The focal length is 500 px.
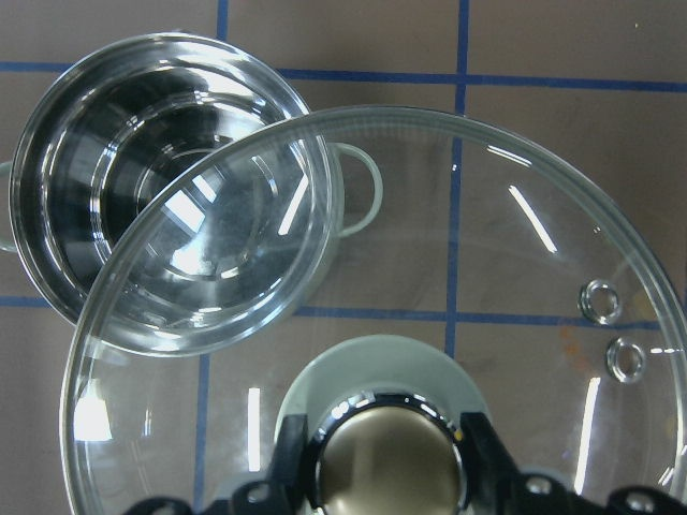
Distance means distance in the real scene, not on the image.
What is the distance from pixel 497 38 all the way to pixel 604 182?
17.9 cm

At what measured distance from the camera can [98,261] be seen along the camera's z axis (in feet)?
1.327

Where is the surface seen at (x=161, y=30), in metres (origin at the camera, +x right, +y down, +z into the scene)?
(-0.187, -0.223, 0.492)

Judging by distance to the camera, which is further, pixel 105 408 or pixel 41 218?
pixel 41 218

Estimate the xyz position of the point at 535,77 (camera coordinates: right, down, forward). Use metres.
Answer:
(0.183, -0.175, 0.491)

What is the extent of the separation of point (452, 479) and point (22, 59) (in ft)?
1.866

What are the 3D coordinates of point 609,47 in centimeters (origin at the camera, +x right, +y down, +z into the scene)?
(25.7, -20.5, 49.0)

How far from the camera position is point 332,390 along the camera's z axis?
0.154 metres

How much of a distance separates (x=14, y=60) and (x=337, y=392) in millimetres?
532

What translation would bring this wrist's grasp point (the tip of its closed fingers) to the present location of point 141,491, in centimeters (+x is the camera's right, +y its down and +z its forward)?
(-9.8, 3.9, 4.6)

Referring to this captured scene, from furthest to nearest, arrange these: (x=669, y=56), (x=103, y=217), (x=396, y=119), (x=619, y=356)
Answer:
(x=669, y=56) → (x=103, y=217) → (x=619, y=356) → (x=396, y=119)

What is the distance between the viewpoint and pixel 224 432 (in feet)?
0.746

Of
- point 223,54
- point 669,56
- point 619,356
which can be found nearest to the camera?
point 619,356

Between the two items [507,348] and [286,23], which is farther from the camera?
[286,23]

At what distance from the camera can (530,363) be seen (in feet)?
1.513

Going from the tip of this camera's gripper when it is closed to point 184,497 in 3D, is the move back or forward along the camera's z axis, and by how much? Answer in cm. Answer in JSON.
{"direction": "forward", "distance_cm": 6.0}

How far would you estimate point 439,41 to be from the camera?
19.30 inches

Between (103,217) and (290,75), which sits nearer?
(103,217)

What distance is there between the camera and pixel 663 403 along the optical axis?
8.04 inches

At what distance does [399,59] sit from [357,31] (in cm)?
5.0

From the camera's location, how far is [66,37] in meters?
0.493

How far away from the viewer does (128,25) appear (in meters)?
0.493

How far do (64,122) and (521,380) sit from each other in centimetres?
45.1

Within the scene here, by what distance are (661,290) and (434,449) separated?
0.119m

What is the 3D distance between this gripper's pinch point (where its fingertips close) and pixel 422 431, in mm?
30

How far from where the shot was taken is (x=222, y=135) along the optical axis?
444mm

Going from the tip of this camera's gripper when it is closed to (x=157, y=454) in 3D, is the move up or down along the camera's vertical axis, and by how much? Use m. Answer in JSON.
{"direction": "down", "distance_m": 0.027}
